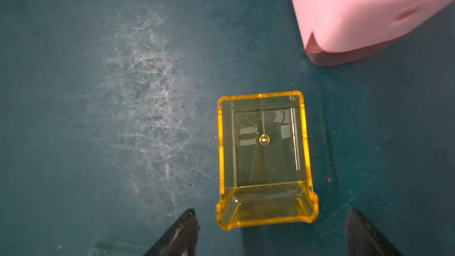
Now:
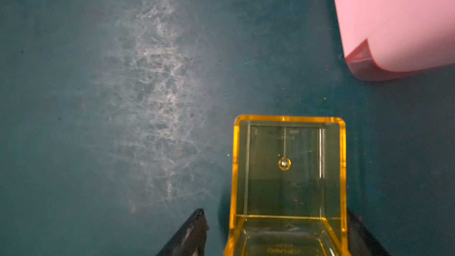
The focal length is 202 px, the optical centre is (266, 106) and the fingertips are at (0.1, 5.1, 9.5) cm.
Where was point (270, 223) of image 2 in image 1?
[253, 188]
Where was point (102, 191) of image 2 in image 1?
[109, 177]
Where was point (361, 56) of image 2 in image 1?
[314, 46]
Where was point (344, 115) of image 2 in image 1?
[308, 95]
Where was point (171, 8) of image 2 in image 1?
[161, 20]
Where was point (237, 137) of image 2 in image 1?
[221, 117]
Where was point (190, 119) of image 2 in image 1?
[182, 110]
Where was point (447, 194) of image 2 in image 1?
[398, 153]
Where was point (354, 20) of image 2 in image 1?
[305, 19]
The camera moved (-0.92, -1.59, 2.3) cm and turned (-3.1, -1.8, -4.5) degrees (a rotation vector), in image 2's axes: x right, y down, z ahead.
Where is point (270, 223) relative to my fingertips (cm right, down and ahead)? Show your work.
Same point in image 1: (253, 188)
Lens distortion: small
With the camera's turn undone = (253, 188) rotated by (3.1, 1.8, 4.5) degrees = (254, 174)
Disparity in y = 174 - 223 = -49 px
Pixels from centre = 174 - 106 = 68 px
Depth = (focal length * move down - pixels from centre * move ahead) / disparity = (202 * (-1.59) - 68 * 2.3) / (-49) = (-321.18 - 156.4) / (-49) = -477.58 / (-49) = 9.7 cm
Right of the camera: about 0.1 cm
Down from the camera: about 5.3 cm
From the fingertips = (right, down, depth) - fingertips = (0.1, 5.3, 9.7) - (0.1, 5.1, 9.5) = (0.0, 0.2, 0.2) cm
Would the fingertips close on that exact spot? yes
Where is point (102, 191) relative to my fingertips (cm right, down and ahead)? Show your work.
Same point in image 1: (109, 177)
Lens distortion: small
With the camera's turn undone = (109, 177) rotated by (3.1, 1.8, 4.5) degrees = (117, 152)
Disparity in y = 152 - 191 = -39 px
Pixels from centre = 152 - 106 = 46 px
Depth = (focal length * move down - pixels from centre * move ahead) / disparity = (202 * (-1.59) - 46 * 2.3) / (-39) = (-321.18 - 105.8) / (-39) = -426.98 / (-39) = 10.9 cm
Right of the camera: about -8.9 cm
Down from the camera: about 4.3 cm
From the fingertips = (right, down, depth) - fingertips = (-8.9, 4.3, 10.9) - (0.1, 5.1, 9.5) = (-9.0, -0.8, 1.4) cm
Would the fingertips close on that exact spot? no
